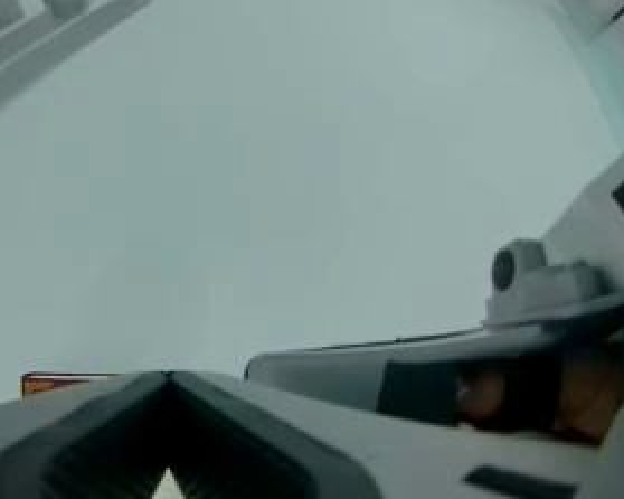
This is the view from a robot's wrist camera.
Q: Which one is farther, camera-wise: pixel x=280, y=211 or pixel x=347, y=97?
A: pixel x=347, y=97
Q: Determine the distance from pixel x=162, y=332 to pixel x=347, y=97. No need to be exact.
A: 66 centimetres
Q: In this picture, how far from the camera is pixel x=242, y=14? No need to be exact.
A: 74 centimetres
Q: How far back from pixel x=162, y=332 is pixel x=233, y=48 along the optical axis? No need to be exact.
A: 16 centimetres
